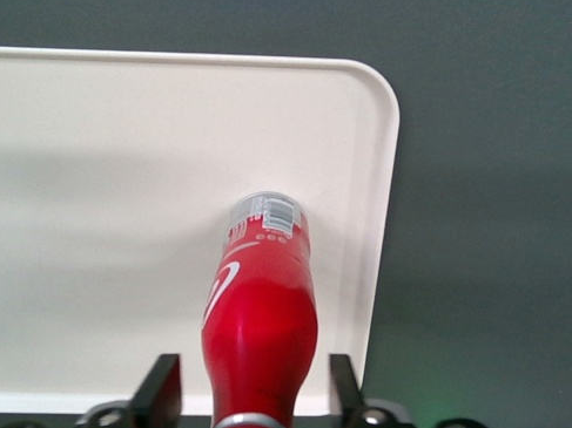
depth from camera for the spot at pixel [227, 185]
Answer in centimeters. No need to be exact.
28
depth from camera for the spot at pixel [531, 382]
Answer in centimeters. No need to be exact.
35
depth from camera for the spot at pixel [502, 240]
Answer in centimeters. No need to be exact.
30
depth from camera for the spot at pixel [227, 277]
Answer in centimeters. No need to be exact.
19
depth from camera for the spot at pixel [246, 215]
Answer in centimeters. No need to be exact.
25
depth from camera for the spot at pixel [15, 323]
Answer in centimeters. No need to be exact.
32
